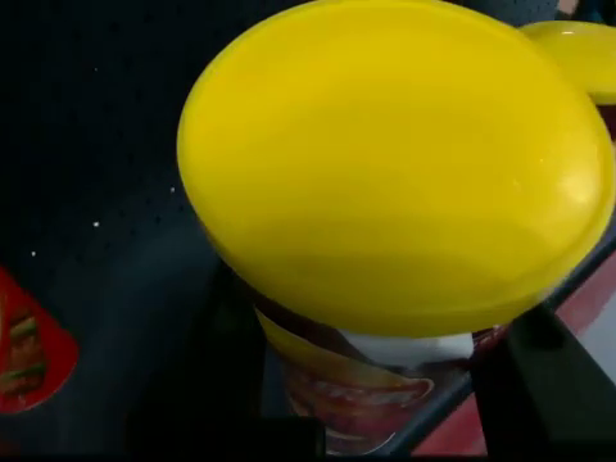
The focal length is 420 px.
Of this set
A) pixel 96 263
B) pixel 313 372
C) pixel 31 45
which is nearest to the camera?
pixel 313 372

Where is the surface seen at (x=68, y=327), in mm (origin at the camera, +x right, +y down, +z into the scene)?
(-199, 81, 353)

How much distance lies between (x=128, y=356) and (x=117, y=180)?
156 mm

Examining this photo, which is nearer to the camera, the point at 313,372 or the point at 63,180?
the point at 313,372

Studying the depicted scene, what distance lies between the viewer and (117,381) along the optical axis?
0.319 metres

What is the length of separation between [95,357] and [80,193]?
14.1 centimetres

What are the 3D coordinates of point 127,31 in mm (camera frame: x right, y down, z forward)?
(-137, -152, 325)

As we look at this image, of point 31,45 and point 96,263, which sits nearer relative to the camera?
point 31,45

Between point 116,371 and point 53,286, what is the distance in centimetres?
11.4

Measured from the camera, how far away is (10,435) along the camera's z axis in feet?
0.961

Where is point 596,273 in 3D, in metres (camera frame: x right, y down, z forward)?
(0.244, 0.037, 0.338)

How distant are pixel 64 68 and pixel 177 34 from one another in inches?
3.52

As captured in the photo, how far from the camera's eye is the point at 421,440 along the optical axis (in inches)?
10.59

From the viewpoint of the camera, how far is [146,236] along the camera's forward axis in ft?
1.372

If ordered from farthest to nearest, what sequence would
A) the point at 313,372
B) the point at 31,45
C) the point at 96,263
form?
1. the point at 96,263
2. the point at 31,45
3. the point at 313,372

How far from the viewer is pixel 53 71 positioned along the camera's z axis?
0.314 metres

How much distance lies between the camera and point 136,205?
1.323 feet

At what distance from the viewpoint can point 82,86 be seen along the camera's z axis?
1.079 ft

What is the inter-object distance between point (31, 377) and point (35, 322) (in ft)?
0.126

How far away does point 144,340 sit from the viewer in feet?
1.126

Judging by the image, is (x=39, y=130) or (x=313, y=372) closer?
(x=313, y=372)

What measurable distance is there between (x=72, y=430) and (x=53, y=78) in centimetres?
25.5

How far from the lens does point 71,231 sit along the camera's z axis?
382 mm
